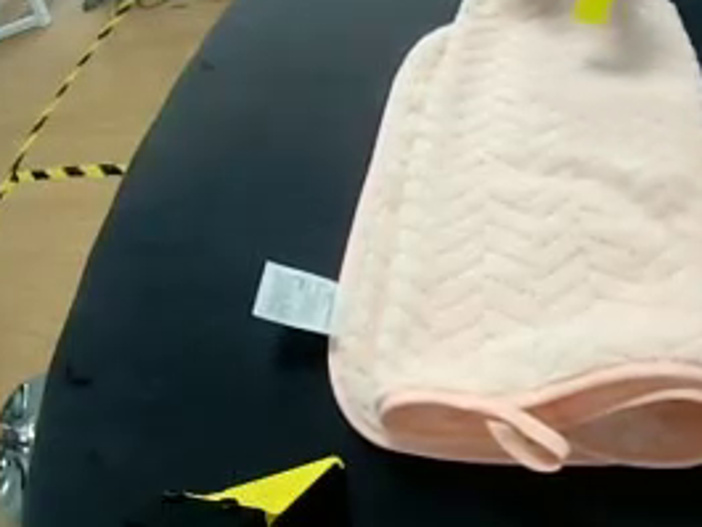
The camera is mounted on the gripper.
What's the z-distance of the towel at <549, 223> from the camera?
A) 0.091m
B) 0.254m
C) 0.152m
B
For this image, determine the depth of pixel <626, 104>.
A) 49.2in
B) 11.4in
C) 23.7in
B
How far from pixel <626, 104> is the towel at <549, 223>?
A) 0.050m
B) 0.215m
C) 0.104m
C
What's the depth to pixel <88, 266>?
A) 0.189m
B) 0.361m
B
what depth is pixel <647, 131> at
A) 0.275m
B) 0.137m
A
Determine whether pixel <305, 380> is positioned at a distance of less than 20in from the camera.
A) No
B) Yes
B
